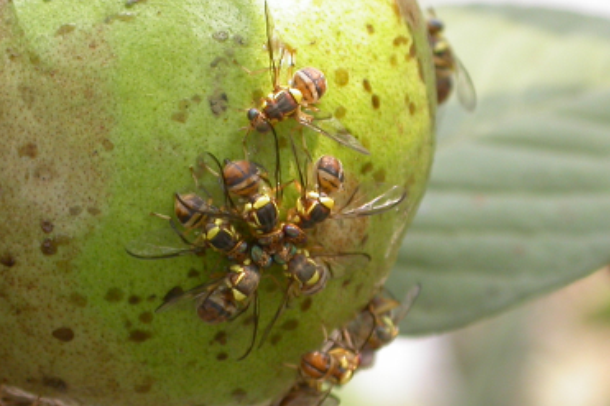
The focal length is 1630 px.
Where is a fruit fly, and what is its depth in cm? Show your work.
Pixel: (295, 96)
Edges: (265, 5), (362, 153)
Apparent span = √((362 − 265)² + (153 − 5)²) = 177 px
Physical span ≈ 1.4 cm
Depth = focal length × physical span / apparent span = 1630 × 1.4 / 177 = 12.9 cm
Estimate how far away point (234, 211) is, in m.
0.127
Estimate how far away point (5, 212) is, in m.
0.126
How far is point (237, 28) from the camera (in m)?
0.126
